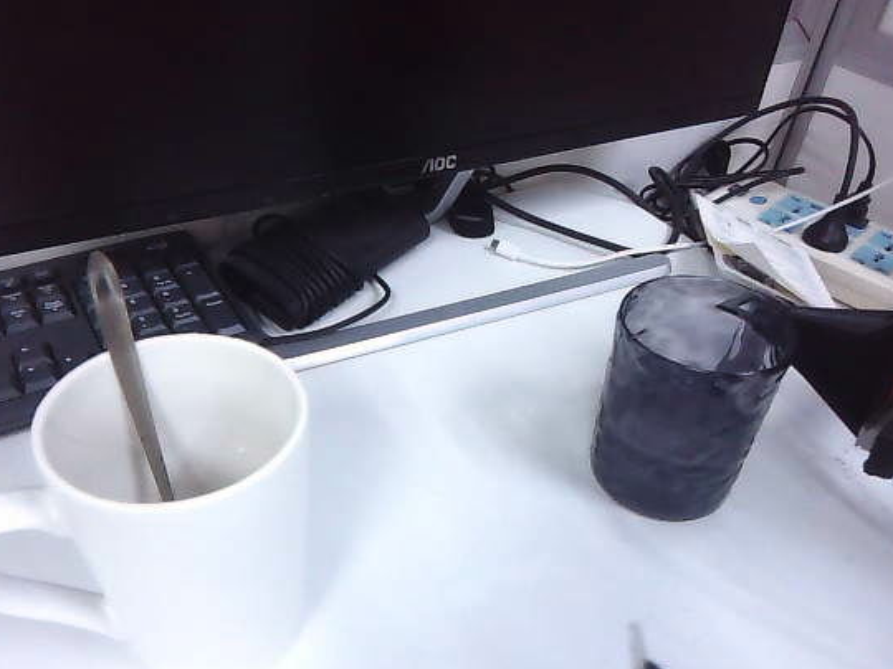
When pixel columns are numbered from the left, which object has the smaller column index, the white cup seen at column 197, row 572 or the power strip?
the white cup
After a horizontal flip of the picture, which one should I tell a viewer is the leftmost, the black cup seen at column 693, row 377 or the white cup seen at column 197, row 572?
the black cup
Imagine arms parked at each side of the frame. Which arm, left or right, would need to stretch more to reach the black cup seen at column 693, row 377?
left
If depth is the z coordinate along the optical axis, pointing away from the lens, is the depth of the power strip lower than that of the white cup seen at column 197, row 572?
no
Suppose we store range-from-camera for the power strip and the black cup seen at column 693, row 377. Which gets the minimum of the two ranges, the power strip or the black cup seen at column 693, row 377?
the black cup
